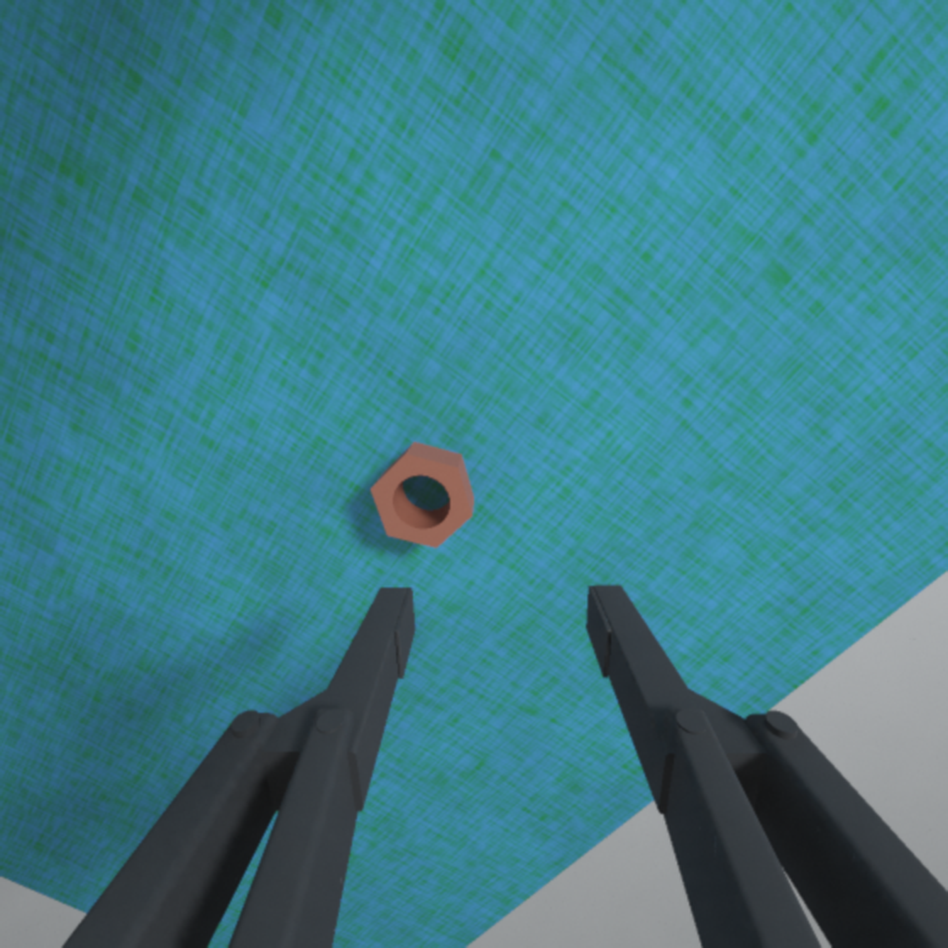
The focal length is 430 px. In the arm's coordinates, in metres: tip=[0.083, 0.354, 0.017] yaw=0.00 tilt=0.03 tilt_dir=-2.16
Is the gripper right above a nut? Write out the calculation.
Nut: at (418, 518)
Going straight down, the gripper lands at: (497, 499)
Offset right in the picture ~ -0.036 m
Offset up in the picture ~ -0.004 m
Picture right, in the arm's axes = (cos(yaw), sin(yaw)) = (cos(0.00), sin(0.00)) = (1.000, 0.000)
Picture up, in the arm's axes = (-sin(yaw), cos(yaw)) = (0.000, 1.000)
Move = offset right * picture right + offset up * picture up = -0.036 * (1.000, 0.000) + (-0.004) * (0.000, 1.000) = (-0.036, -0.004) m
Target = tip + move = (0.083, 0.354) + (-0.036, -0.004) = (0.047, 0.350) m
Distance to move = sqrt((-0.036)**2 + (-0.004)**2) = 0.036 m
Lined up (within 0.02 m)? 0.036 >= 0.02, so no
